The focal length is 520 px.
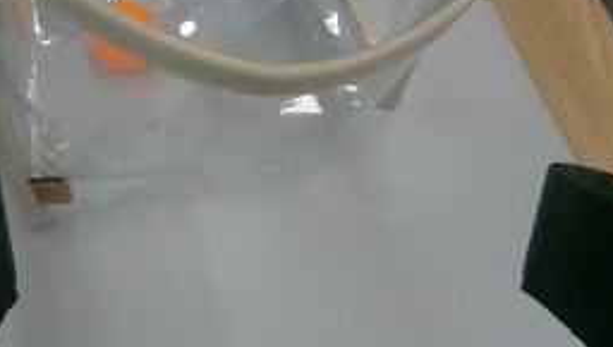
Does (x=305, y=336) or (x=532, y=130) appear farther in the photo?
(x=532, y=130)

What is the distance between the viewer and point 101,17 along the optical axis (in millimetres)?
98

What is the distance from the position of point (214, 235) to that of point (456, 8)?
0.212m

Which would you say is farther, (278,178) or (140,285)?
(278,178)

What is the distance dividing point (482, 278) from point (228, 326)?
0.501ft

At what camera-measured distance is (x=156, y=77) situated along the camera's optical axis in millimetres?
321

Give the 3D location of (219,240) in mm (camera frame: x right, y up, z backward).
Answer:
(-51, -39, -298)

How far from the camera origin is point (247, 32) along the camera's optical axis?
343 mm

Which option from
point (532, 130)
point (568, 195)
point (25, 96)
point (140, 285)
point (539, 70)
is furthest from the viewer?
point (539, 70)

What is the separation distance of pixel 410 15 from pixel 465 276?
0.176m

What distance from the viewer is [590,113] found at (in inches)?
15.67

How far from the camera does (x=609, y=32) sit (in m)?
0.426

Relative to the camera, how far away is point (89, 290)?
0.275m

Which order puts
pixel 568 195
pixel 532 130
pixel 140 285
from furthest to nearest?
pixel 532 130, pixel 140 285, pixel 568 195

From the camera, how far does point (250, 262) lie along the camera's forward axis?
29.8 centimetres

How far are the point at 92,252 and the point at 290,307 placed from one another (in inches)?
4.63

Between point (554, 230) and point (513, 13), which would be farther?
point (513, 13)

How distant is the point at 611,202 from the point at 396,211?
246 mm

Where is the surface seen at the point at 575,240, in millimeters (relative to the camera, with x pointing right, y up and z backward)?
(41, -10, -86)

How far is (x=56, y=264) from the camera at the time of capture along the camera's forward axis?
0.902ft

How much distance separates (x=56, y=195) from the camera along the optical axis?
24.9 cm

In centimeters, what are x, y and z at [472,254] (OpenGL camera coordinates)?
(9.8, -4.9, -32.7)

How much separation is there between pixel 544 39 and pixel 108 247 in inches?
13.41
